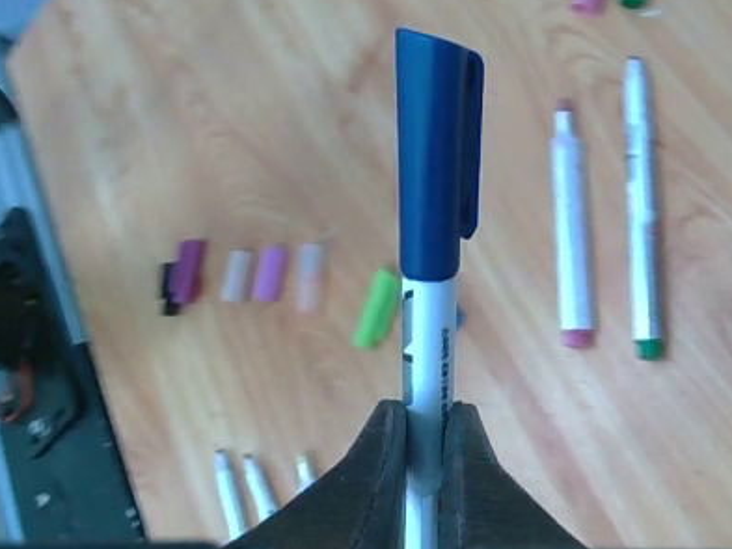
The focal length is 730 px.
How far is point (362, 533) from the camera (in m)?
0.081
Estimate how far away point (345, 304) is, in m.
0.387
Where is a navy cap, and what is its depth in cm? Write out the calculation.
Position in the image: (440, 75)
Opposite edges: (439, 40), (439, 280)
Size in the image = 280 - 40 = 240 px
Actual size ~ 3.9 cm
Depth = focal length * actual size / size in the image = 730 * 3.9 / 240 = 11.9 cm
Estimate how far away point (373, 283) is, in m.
0.366
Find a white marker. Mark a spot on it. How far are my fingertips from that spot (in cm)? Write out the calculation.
Where the fingertips would meet: at (430, 422), depth ~ 14.9 cm
White marker: at (576, 321), depth ~ 30.4 cm
Forward = object depth - fingertip depth = 30.4 - 14.9 = 15.5 cm
Right of the fingertips ~ 5.4 cm
Down from the fingertips ~ -2.2 cm
Total distance = sqrt(forward**2 + right**2 + down**2) = sqrt(15.5**2 + 5.4**2 + (-2.2)**2) = 16.6 cm
